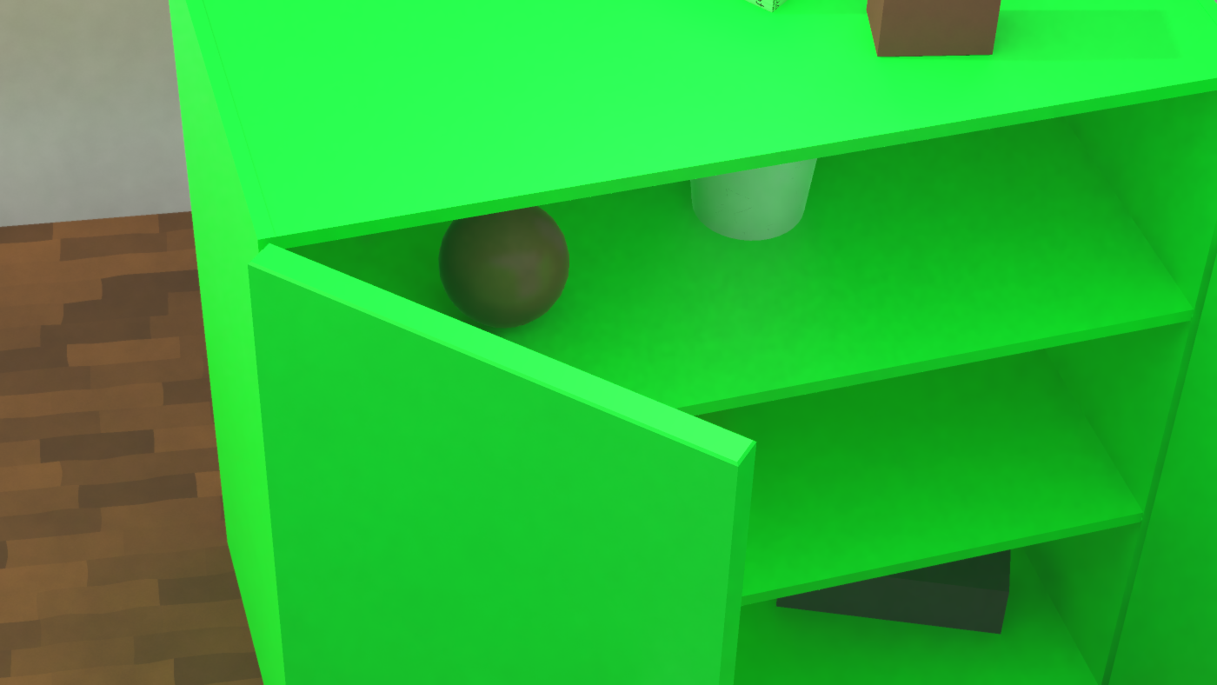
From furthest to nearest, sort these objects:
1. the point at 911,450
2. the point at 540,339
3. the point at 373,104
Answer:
the point at 911,450
the point at 540,339
the point at 373,104

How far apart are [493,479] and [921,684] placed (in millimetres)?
439

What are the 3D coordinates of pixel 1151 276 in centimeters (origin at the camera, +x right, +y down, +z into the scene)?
(24.5, -3.0, 116.6)

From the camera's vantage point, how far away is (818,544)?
1221 mm

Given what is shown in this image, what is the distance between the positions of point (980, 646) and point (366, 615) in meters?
0.415

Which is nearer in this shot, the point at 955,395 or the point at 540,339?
the point at 540,339

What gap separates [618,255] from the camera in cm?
116.7

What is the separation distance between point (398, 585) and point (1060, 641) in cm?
45.5

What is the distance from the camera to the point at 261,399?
39.62 inches

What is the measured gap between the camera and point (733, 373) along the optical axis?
1113mm

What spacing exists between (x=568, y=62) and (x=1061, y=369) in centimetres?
37.5

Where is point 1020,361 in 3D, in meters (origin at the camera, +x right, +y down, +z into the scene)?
(0.210, 0.010, 1.317)

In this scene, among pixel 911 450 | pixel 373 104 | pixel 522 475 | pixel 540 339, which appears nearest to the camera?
pixel 522 475

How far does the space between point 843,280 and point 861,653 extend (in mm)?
267

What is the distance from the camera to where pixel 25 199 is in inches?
66.73

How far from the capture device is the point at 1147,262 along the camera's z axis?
117.4 cm

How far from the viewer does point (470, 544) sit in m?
0.995

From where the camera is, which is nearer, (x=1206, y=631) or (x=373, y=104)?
(x=373, y=104)

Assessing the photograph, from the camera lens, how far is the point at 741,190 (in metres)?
1.153

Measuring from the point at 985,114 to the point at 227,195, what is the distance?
308 mm

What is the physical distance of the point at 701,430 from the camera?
2.955ft

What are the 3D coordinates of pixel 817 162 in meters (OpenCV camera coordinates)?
(0.099, -0.085, 1.219)
